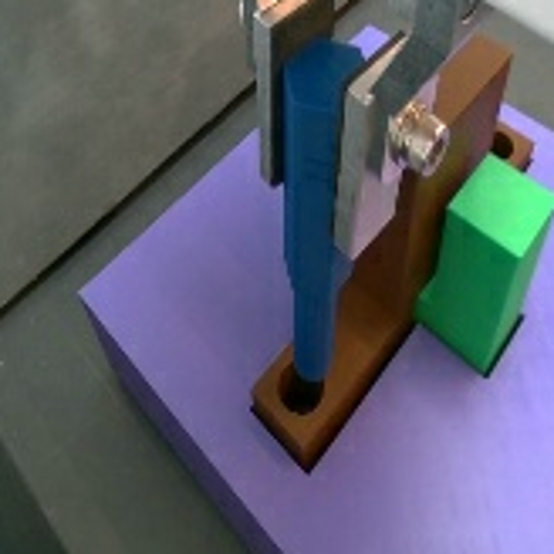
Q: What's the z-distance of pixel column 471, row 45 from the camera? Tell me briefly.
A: Somewhere near 7.9 inches.
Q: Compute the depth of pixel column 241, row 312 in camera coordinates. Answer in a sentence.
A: It's roughly 9.8 inches from the lens.
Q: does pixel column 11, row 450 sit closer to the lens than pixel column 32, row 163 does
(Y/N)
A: Y.
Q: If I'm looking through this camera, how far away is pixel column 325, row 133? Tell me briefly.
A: 5.2 inches, roughly.
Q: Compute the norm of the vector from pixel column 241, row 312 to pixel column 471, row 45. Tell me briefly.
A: Best guess: 5.1 inches.
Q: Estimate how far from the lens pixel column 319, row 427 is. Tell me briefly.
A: 8.1 inches.
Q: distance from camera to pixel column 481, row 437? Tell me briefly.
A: Looks like 8.2 inches.
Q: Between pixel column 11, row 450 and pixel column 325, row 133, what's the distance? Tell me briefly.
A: Looks like 9.3 inches.
